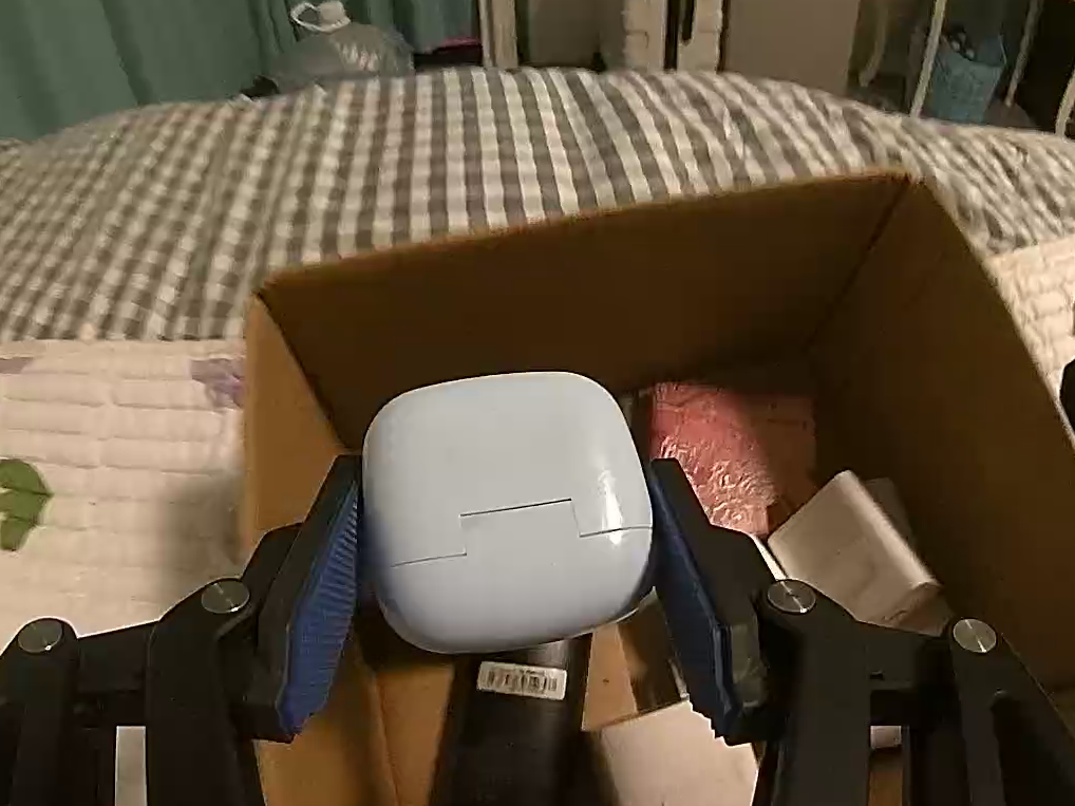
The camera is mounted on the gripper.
### I need the width of the white charger at (504, 507). (in cm) Answer in JSON.
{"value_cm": 4.7}

### Could you tell me how far apart the white charger at (504, 507) and the cardboard box at (855, 278) really are? (in cm) Answer in JSON.
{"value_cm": 18.6}

